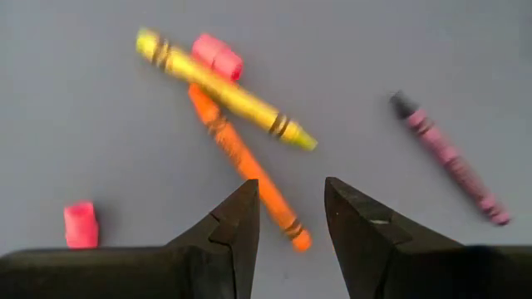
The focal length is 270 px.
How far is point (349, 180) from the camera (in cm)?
14.2
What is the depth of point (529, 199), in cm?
15.7
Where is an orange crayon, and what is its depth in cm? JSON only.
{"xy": [241, 162], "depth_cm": 12.7}
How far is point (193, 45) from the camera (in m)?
0.130
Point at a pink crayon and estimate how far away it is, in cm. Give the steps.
Pixel: (450, 162)
Endpoints: (394, 94), (505, 224)
Apparent span = sqrt((505 - 394)**2 + (224 - 94)**2) = 171 px
Real span ~ 9.6 cm
Depth = focal length * real span / apparent span = 270 * 9.6 / 171 = 15.2 cm
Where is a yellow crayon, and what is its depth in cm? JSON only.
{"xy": [224, 91], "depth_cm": 12.4}
